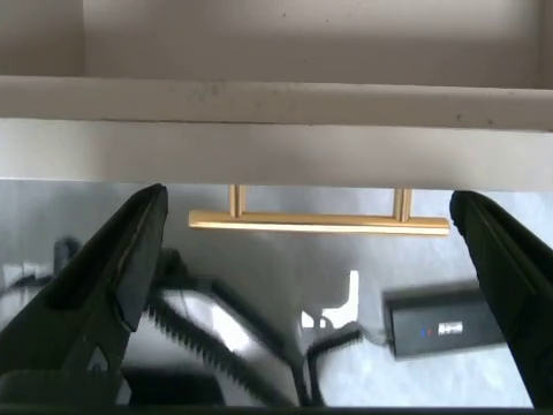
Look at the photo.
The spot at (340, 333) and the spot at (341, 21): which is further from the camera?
the spot at (340, 333)
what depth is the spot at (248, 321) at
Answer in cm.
44.7 centimetres
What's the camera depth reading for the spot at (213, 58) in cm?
27.8 centimetres
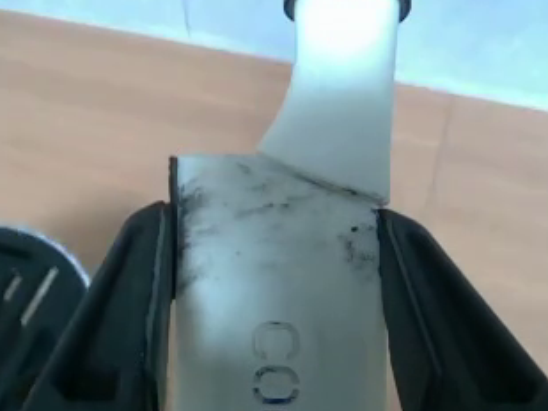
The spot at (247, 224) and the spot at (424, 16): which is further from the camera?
the spot at (424, 16)
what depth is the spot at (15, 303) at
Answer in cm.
26.9 centimetres
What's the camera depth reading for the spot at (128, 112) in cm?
67.1 centimetres
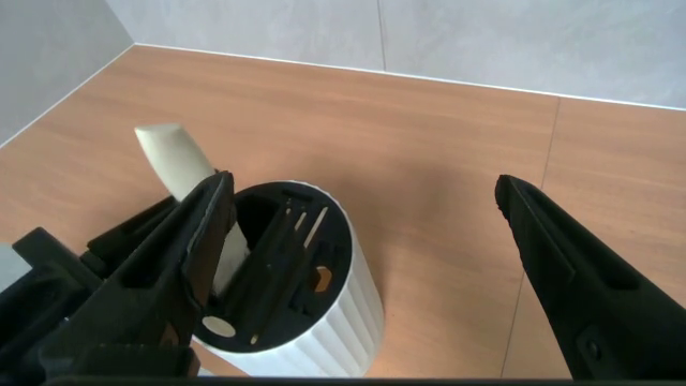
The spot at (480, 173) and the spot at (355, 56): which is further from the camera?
the spot at (355, 56)
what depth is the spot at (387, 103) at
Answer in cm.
67.0 centimetres
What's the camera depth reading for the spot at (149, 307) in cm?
7.4 centimetres
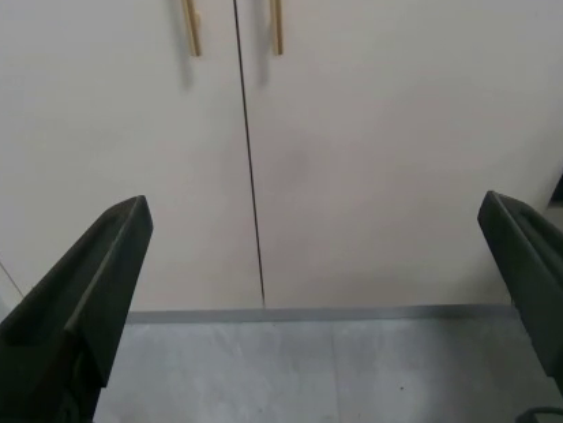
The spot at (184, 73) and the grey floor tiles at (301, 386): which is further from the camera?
the grey floor tiles at (301, 386)
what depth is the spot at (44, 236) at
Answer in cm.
64.1 centimetres
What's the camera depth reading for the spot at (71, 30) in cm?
44.9 centimetres
